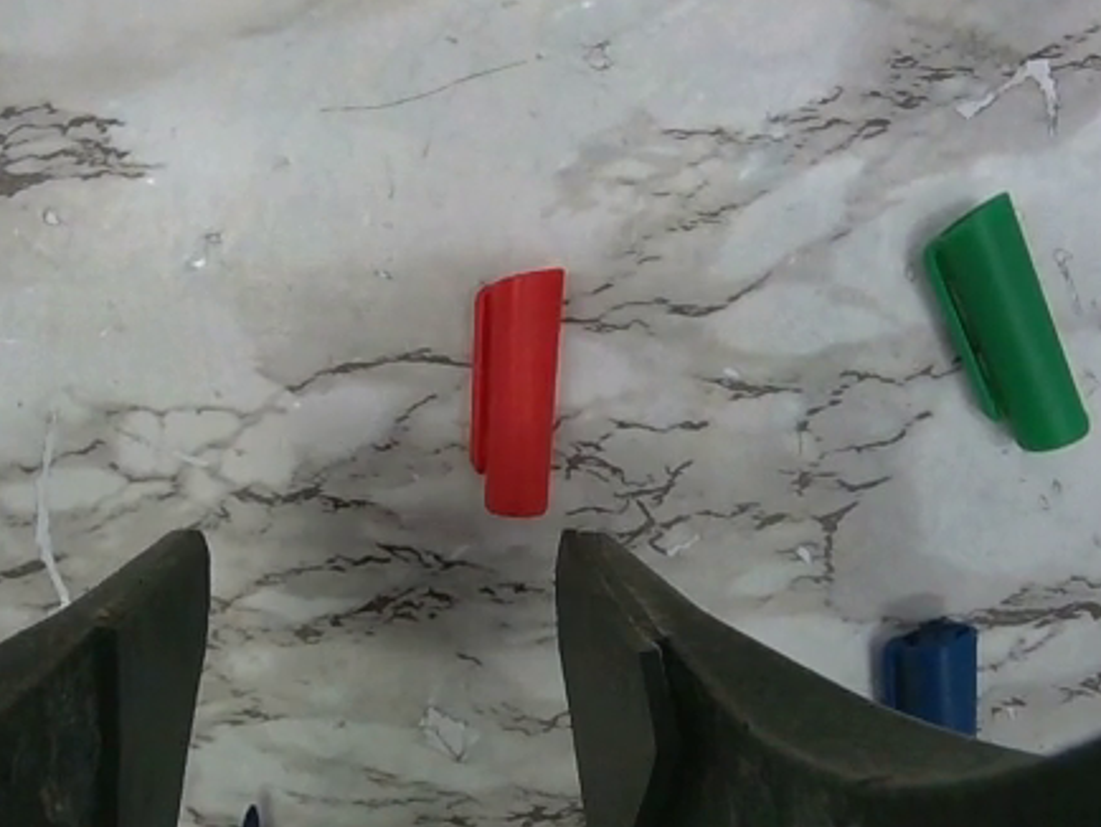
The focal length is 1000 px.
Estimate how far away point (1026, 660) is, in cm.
17.6
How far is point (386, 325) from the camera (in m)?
0.176
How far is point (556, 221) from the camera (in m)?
0.171
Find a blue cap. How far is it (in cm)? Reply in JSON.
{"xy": [932, 673], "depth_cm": 16.8}
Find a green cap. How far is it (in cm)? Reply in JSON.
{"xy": [1005, 320], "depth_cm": 15.9}
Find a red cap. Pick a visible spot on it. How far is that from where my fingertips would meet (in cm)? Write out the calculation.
Where the fingertips would meet: pixel (382, 551), depth ≈ 14.9 cm
Red cap: pixel (516, 391), depth ≈ 16.6 cm
Forward = object depth - fingertip depth = 16.6 - 14.9 = 1.7 cm
Right of the fingertips ≈ 2.1 cm
Down from the fingertips ≈ -2.4 cm
Straight-line distance = sqrt(forward^2 + right^2 + down^2) = sqrt(1.7^2 + 2.1^2 + (-2.4)^2) = 3.6 cm
